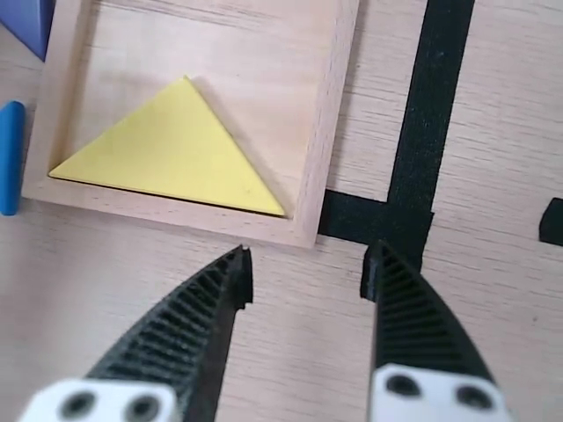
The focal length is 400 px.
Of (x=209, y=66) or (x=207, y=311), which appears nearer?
(x=207, y=311)

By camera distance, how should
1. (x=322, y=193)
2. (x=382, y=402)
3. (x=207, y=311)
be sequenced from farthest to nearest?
(x=322, y=193) > (x=207, y=311) > (x=382, y=402)

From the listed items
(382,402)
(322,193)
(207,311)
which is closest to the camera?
(382,402)

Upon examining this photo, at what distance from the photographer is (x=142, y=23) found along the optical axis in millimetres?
168

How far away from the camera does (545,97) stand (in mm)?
162

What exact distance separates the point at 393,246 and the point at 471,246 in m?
0.031

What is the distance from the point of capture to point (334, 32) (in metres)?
0.160

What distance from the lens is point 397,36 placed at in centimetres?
16.5

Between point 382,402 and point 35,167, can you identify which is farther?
point 35,167

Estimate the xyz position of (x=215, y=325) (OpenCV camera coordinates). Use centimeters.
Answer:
(-1.4, 2.8, 9.3)

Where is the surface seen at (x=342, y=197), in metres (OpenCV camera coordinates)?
(0.027, -0.003, 0.165)

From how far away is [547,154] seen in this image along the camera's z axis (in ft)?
0.532

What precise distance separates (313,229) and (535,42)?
0.389 ft

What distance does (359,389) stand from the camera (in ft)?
0.540

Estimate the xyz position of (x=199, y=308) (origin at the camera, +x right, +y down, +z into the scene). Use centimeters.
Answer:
(-1.9, 2.5, 9.8)

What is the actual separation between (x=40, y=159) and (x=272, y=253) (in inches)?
4.02

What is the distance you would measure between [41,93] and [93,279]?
0.079 meters

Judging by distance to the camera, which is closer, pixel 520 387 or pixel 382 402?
pixel 382 402

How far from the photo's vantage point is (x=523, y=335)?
162mm

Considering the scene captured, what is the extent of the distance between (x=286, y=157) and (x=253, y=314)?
0.067m

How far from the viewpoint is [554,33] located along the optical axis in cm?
16.2

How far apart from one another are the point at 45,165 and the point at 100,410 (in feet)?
0.407

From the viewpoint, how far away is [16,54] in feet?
0.565
